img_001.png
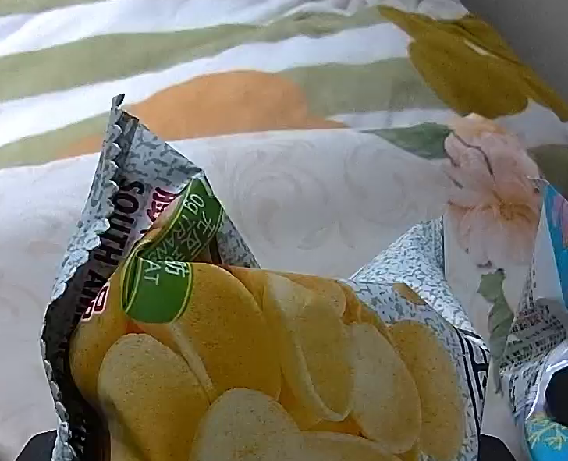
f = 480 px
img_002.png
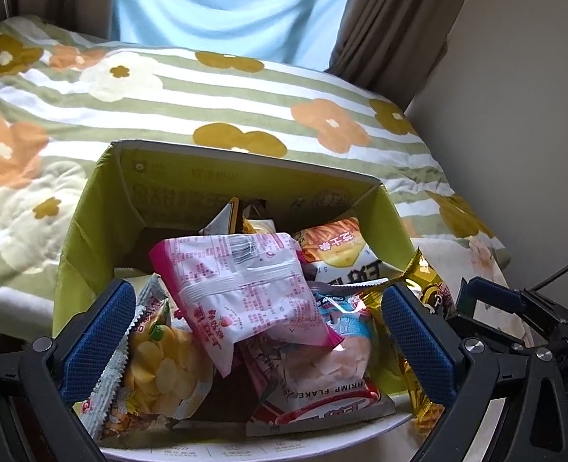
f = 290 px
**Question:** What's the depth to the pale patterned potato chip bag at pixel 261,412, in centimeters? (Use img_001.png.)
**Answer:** 6.4 cm

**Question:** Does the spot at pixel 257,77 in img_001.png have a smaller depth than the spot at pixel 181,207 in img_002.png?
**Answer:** no

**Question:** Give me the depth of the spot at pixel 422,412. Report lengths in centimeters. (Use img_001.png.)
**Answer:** 7.5 cm

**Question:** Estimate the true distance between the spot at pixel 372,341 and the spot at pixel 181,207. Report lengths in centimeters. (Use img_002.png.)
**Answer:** 23.6 cm

